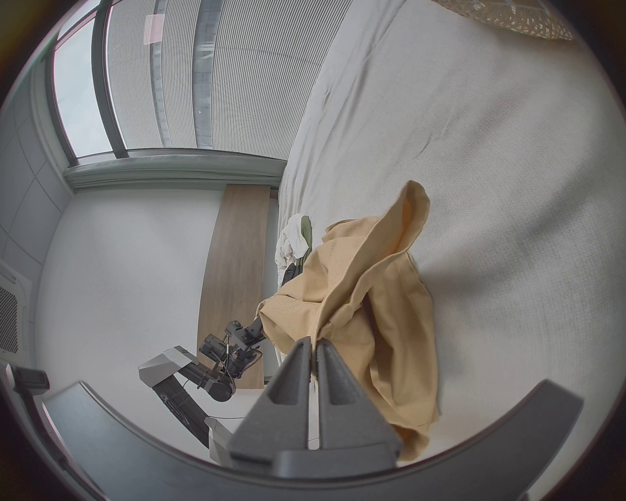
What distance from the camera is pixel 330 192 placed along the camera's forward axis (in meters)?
0.41

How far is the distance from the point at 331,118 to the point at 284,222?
0.66 meters

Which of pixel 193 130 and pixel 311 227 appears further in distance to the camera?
pixel 193 130

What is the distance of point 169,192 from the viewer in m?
1.18

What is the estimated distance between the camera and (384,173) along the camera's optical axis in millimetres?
221

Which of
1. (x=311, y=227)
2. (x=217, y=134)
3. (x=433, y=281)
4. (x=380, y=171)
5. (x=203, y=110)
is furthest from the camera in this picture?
(x=217, y=134)

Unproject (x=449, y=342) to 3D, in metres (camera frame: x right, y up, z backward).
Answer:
(0.127, -0.084, -0.117)

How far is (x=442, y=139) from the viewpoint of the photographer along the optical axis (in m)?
0.13

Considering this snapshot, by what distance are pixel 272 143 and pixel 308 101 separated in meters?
0.47

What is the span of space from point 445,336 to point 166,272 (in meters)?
1.39

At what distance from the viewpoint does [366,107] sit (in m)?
0.25

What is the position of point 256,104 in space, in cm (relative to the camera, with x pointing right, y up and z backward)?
(-37.5, 97.1, -87.2)

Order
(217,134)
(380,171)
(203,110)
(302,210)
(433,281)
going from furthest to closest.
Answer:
(217,134) > (203,110) > (302,210) > (380,171) > (433,281)

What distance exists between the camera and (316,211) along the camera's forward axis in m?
0.49

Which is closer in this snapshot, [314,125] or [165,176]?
[314,125]

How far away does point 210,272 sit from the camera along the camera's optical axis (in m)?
0.99

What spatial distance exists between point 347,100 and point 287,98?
850mm

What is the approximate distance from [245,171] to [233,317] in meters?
1.07

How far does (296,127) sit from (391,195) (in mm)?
1172

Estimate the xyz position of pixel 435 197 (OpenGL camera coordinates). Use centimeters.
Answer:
(12.7, 5.5, -14.6)

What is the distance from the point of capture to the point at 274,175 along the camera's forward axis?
4.278ft

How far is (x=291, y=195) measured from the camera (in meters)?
0.83

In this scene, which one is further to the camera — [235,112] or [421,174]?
[235,112]
